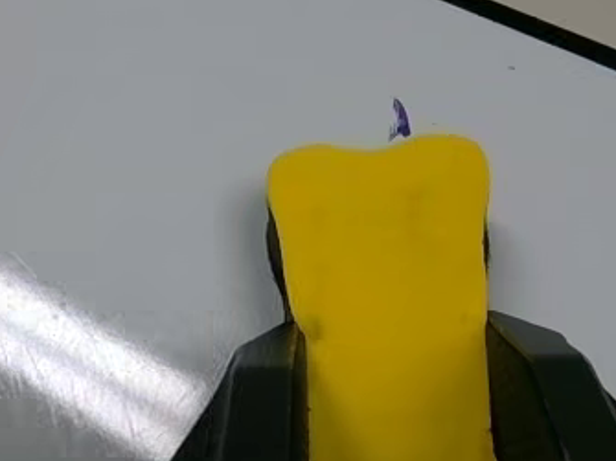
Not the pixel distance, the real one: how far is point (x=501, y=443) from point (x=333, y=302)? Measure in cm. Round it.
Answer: 3 centimetres
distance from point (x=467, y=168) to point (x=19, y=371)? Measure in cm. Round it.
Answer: 8 centimetres
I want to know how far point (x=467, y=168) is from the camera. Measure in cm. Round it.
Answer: 11 centimetres
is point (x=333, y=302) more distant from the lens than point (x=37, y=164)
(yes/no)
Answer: no
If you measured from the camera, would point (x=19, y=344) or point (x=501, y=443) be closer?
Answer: point (x=501, y=443)
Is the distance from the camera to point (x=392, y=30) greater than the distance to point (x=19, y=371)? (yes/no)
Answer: yes
